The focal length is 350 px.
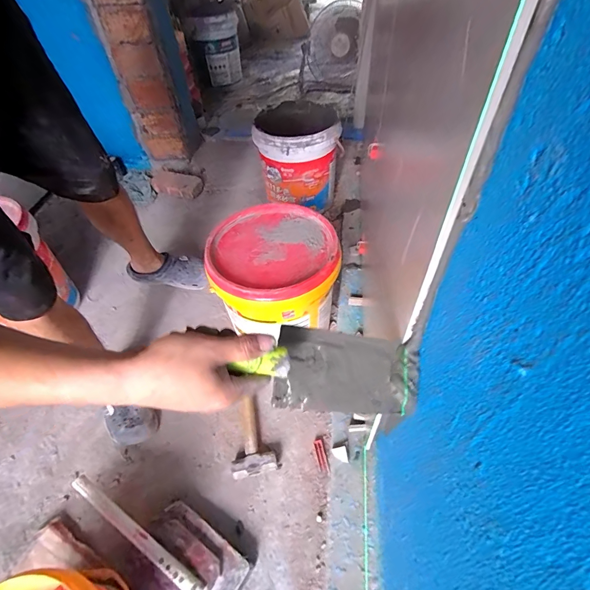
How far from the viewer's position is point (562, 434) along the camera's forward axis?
16.6 cm

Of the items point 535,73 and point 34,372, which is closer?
point 535,73

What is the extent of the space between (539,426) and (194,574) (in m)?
0.715

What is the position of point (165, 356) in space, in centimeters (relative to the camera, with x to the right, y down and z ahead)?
(-10.7, 5.1, 28.7)

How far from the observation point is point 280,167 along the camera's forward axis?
1.236m

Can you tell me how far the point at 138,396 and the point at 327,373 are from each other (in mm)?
213

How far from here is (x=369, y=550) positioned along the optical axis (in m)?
0.680

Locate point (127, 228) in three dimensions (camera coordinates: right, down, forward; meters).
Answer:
(-0.441, -0.176, 0.912)

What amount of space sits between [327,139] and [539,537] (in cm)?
117.2

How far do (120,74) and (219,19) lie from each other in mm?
761

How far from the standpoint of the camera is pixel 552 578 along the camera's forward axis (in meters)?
0.169

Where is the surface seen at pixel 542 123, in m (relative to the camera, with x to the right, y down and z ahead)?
(0.143, -0.099, 0.200)

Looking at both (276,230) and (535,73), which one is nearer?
(535,73)

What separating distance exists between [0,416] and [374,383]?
1.044m

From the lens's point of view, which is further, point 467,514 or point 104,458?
point 104,458

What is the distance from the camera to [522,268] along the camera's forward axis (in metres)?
0.209

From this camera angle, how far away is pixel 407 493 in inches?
18.62

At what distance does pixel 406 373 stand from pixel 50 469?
902mm

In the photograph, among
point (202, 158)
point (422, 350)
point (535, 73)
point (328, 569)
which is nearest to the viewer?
point (535, 73)

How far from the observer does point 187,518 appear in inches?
28.36

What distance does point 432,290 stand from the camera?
0.373 metres

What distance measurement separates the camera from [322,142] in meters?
1.162

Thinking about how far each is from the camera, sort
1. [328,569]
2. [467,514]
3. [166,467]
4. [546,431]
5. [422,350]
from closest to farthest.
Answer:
[546,431], [467,514], [422,350], [328,569], [166,467]
